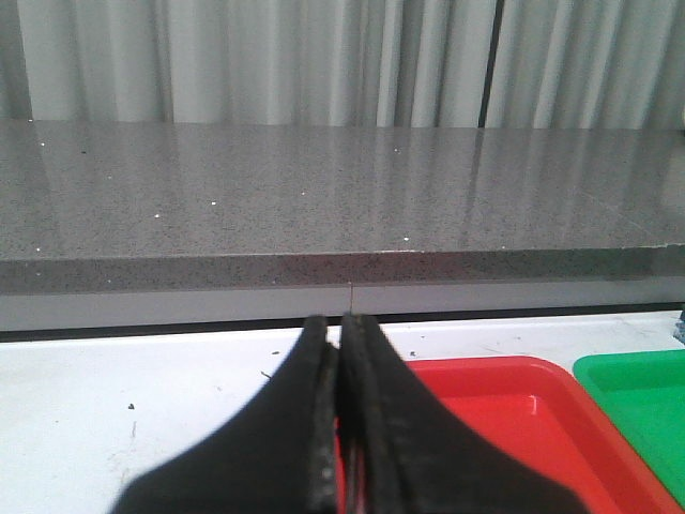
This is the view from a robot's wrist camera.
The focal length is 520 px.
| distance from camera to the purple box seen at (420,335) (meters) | Purple box not found |
| red tray (x, y) | (503,402) |
